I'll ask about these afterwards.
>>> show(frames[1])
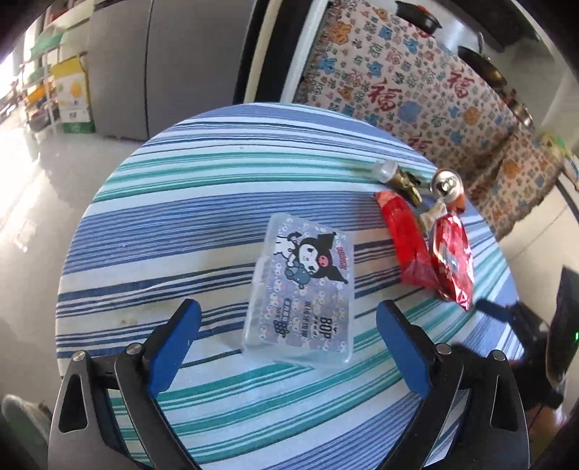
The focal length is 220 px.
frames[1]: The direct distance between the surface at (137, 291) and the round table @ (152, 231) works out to 5.2 cm.
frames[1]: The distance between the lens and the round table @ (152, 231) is 15.8 cm.
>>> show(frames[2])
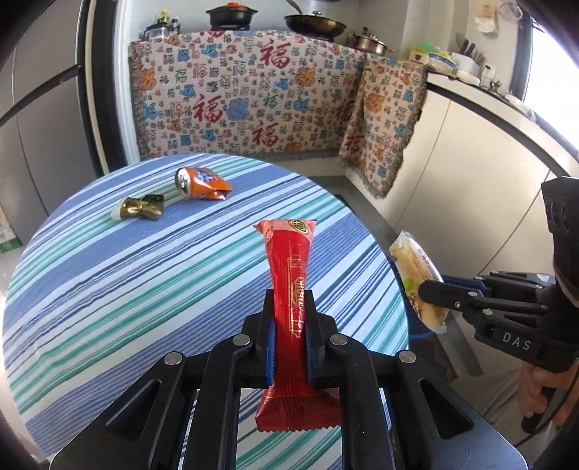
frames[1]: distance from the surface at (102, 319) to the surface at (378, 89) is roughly 91.5 cm
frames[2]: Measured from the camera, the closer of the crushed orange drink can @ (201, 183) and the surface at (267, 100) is the crushed orange drink can @ (201, 183).
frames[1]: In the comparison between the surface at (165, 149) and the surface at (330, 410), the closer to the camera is the surface at (330, 410).
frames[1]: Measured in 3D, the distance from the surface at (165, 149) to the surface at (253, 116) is 15.1 cm.
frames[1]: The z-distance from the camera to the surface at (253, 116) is 30.4 cm.
